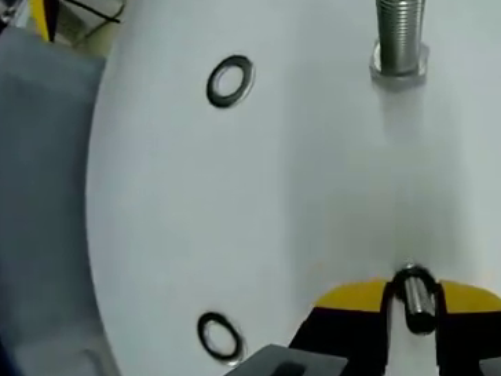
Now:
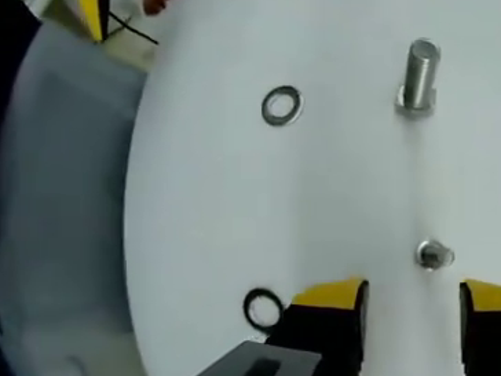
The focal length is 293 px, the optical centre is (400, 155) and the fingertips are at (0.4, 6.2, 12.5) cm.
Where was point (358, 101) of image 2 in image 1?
[325, 67]
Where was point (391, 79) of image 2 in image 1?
[369, 36]
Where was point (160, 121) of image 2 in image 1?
[120, 108]
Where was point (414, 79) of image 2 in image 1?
[392, 30]
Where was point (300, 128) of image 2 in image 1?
[254, 105]
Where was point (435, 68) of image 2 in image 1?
[421, 14]
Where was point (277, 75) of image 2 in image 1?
[235, 44]
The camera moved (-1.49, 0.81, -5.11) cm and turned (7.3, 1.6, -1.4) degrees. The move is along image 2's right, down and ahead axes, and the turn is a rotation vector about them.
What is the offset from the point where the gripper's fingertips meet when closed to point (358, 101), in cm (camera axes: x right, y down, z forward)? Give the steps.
Same point in image 1: (325, 67)
Lens distortion: small
Corrected for the turn = (325, 67) rotated by (-7.3, -1.6, 1.4) degrees = (320, 104)
Disparity in x = 320 − 358 = -38 px
Pixels from centre = 320 − 400 = -80 px
Depth = (focal length × move right − pixels from centre × move ahead) ÷ disparity = (293 × (-1.49) − (-80) × (-5.11)) ÷ (-38) = (-436.57 − 408.8) ÷ (-38) = -845.37 ÷ (-38) = 22.2 cm
Right of the camera = (x − centre x) × depth ÷ focal length = (358 − 400) × 22.2 ÷ 293 = -3.2 cm
Down from the camera = (y − centre y) × depth ÷ focal length = (101 − 155) × 22.2 ÷ 293 = -4.1 cm
Offset = (right, down, depth) − fingertips = (-3.2, -4.1, 22.2) − (0.4, 6.2, 12.5) = (-3.6, -10.3, 9.7) cm
If I closed now, would that point be between the fingertips? no
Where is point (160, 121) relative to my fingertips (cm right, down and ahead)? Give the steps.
Same point in image 1: (120, 108)
Lens distortion: too large to triangulate
Estimated depth ≈ 20.4 cm
Right of the camera ≈ -22.5 cm
Down from the camera ≈ -3.1 cm
Offset = (right, down, depth) − fingertips = (-22.5, -3.1, 20.4) − (0.4, 6.2, 12.5) = (-22.9, -9.3, 7.9) cm
If I closed now, would that point be between the fingertips? no
